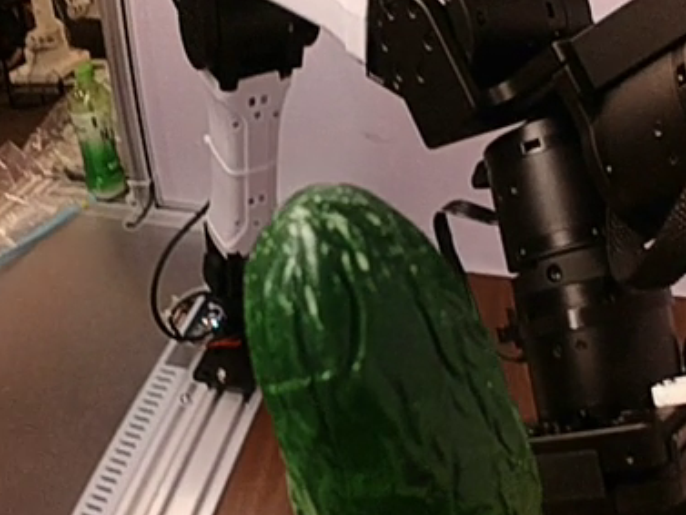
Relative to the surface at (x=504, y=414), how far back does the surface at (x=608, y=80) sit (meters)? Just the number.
0.080

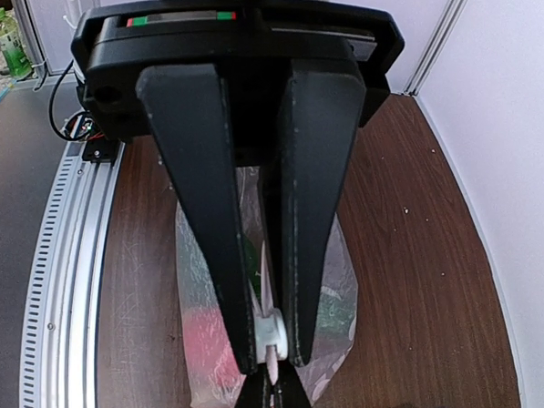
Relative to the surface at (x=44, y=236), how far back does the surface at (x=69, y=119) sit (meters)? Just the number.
0.130

